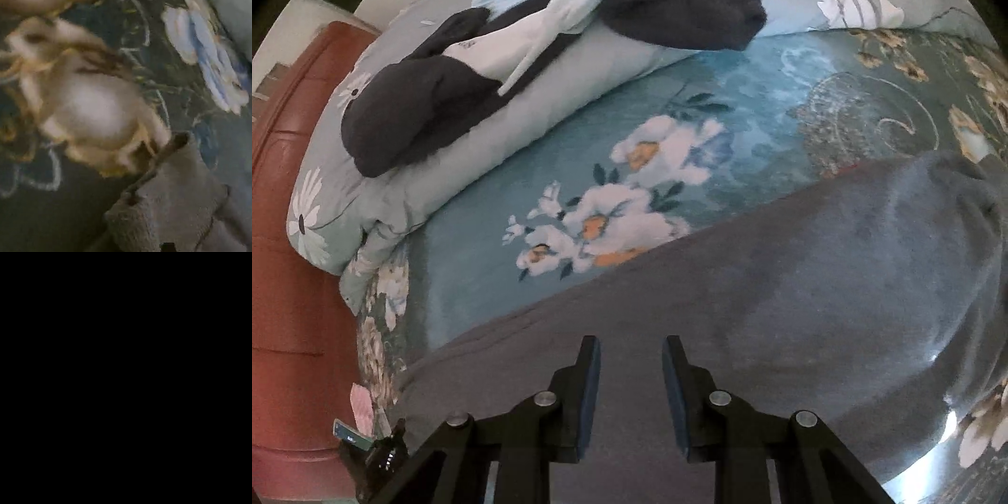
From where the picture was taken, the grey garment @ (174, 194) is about 15.8 cm away.
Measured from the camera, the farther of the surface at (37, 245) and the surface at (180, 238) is the surface at (180, 238).
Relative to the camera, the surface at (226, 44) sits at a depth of 30.7 cm.
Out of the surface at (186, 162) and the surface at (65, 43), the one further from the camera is the surface at (186, 162).
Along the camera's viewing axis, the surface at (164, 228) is 14.5 cm out.
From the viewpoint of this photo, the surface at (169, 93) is 19.9 cm away.
